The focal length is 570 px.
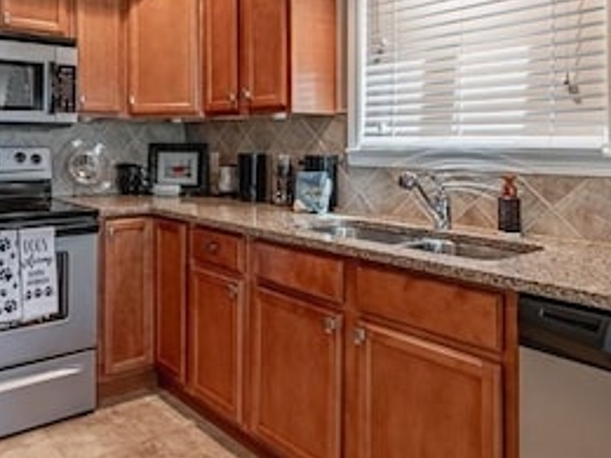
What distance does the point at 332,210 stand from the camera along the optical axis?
9.32 feet

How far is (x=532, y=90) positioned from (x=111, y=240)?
186 centimetres

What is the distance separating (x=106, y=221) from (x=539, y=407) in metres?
1.83

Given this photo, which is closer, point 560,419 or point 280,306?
point 560,419

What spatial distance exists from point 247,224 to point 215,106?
0.89 m

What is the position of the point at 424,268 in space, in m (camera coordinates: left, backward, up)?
(-0.30, -1.76, -0.09)

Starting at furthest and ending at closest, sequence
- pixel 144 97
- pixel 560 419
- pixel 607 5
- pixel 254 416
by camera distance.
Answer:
pixel 144 97, pixel 254 416, pixel 607 5, pixel 560 419

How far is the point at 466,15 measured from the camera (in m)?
2.38

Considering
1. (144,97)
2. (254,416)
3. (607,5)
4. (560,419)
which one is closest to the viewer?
(560,419)

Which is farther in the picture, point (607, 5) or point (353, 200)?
point (353, 200)

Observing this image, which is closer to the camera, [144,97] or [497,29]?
[497,29]

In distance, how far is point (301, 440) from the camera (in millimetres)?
2220

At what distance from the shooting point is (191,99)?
298 centimetres

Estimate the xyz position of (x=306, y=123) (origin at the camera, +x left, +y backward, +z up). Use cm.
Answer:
(2, -296, 56)

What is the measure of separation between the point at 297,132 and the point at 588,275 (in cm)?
164

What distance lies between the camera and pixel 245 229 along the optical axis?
2301mm

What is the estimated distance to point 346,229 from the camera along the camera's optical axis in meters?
2.47

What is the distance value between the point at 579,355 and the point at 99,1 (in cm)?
265

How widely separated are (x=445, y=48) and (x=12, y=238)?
1.98 m

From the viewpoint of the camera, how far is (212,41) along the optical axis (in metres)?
2.90

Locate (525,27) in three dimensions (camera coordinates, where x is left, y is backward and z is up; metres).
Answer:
(-0.76, -2.24, 0.76)

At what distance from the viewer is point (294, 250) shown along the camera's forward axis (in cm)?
214

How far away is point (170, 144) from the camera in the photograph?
11.1 feet
